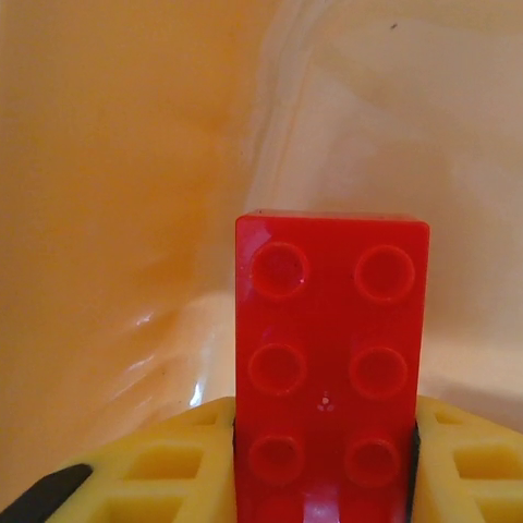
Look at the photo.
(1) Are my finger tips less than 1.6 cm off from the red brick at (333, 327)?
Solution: no
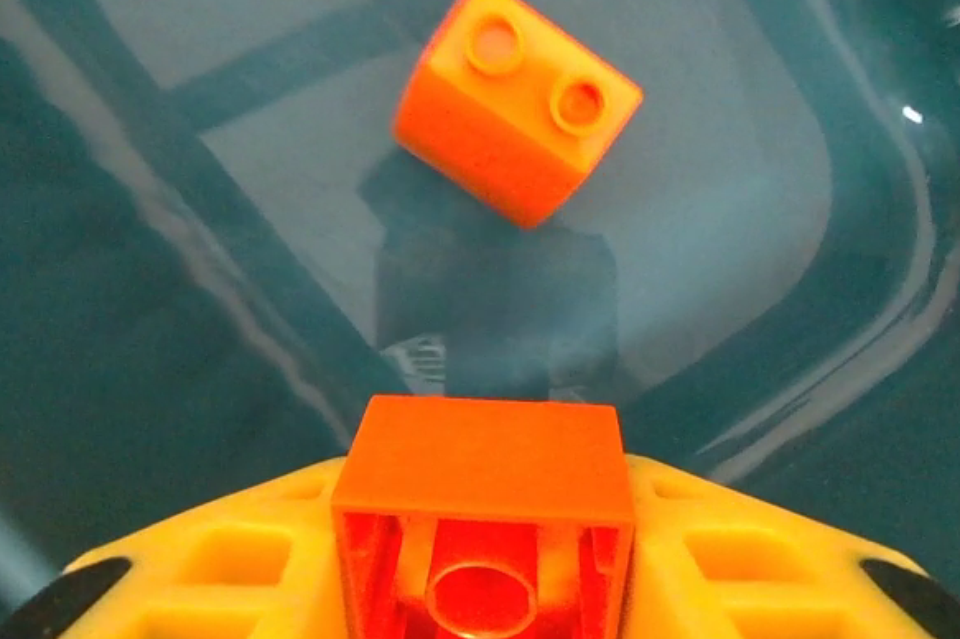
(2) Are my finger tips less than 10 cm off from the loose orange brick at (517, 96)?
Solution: yes
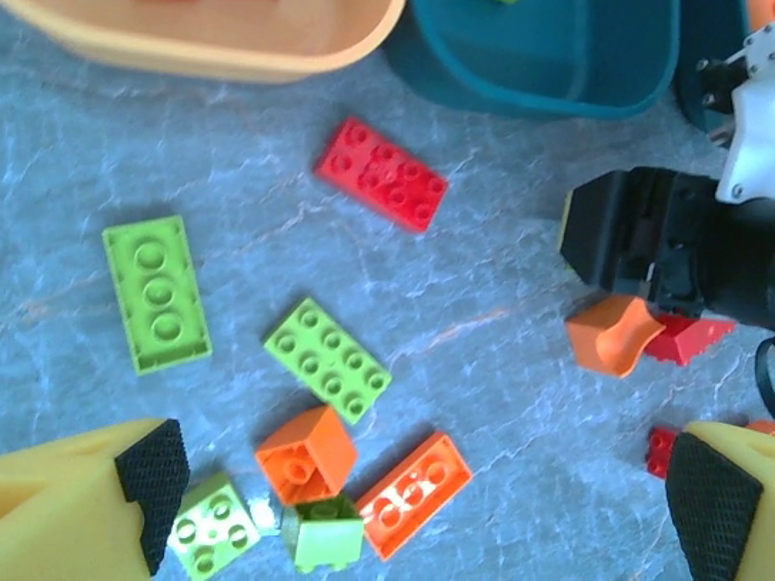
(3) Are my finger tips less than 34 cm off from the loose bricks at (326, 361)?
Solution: yes
